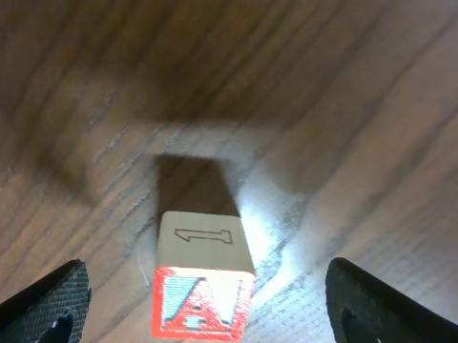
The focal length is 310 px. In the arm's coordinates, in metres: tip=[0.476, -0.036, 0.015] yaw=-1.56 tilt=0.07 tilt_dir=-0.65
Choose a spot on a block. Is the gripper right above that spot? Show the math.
Block: at (204, 272)
Going straight down, the gripper lands at: (202, 283)
Error right in the picture ≈ 0.000 m
Error up in the picture ≈ 0.007 m
Picture right, in the arm's axes = (cos(yaw), sin(yaw)) = (cos(-1.56), sin(-1.56)) = (0.011, -1.000)
Picture up, in the arm's axes = (-sin(yaw), cos(yaw)) = (1.000, 0.011)
Move = error right · picture right + error up · picture up = 0.000 · (0.011, -1.000) + 0.007 · (1.000, 0.011) = (0.007, 0.000) m
Goal = tip + move = (0.476, -0.036) + (0.007, 0.000) = (0.483, -0.036) m
Distance to move = √(0.007² + 0.000²) = 0.007 m
Lined up (within 0.02 m)? 0.007 < 0.02, so yes
